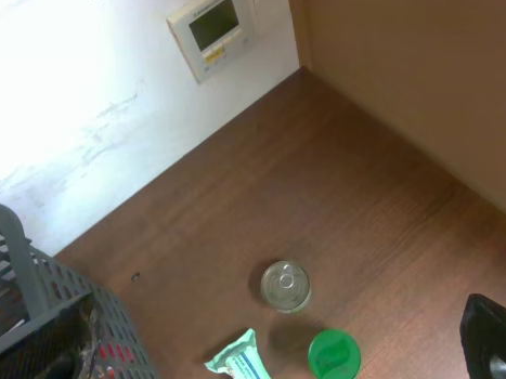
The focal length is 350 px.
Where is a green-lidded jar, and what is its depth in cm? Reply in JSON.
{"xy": [334, 350], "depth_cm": 43.6}
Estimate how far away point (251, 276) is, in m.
0.577
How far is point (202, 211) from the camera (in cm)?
64.6
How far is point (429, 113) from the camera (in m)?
0.561
